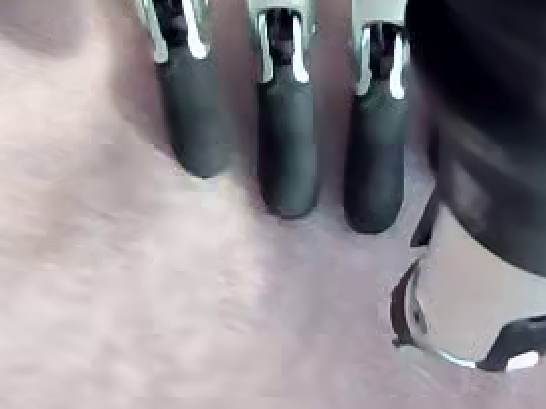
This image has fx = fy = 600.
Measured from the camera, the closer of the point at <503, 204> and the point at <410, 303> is the point at <503, 204>.
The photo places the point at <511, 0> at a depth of 2.1 inches.
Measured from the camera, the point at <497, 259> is 2.9 inches away.
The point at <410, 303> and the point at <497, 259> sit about 0.8 inches from each other.
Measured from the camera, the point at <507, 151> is 2.3 inches away.
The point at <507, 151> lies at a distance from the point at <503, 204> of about 0.3 inches.
